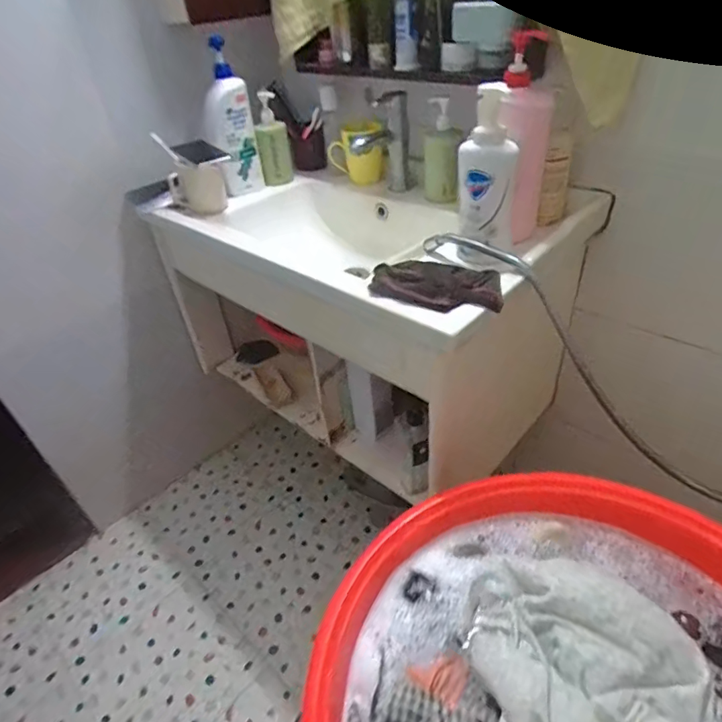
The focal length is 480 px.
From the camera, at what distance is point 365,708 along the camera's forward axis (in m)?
0.491

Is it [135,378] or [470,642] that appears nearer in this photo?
[470,642]

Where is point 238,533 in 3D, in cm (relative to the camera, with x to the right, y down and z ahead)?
(-32.8, 46.0, 129.4)

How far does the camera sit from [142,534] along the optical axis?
4.236 feet

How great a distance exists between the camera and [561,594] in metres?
0.531

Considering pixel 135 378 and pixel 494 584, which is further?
pixel 135 378

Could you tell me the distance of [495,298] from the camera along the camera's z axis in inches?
24.11

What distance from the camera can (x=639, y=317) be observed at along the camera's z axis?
96.0 cm

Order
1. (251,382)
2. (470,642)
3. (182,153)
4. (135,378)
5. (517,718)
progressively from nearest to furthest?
(517,718) < (470,642) < (182,153) < (251,382) < (135,378)

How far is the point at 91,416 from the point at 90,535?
1.184 feet

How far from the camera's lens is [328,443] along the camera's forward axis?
106.9 centimetres

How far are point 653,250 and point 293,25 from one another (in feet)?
2.639

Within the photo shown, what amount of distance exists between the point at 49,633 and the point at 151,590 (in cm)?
22.2

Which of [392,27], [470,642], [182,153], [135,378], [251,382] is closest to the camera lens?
[470,642]

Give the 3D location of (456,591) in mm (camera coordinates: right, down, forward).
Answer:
(114, 274, 575)

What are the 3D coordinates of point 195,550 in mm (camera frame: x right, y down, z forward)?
(-429, 492, 1254)

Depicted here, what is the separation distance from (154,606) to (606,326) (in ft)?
3.912

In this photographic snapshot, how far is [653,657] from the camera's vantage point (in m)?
0.491

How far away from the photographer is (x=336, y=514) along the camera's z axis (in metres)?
1.315

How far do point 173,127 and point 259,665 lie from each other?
1.223 m

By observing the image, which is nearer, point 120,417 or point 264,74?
point 264,74

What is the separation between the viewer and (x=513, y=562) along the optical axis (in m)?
0.587

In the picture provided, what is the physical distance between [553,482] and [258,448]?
3.455 feet
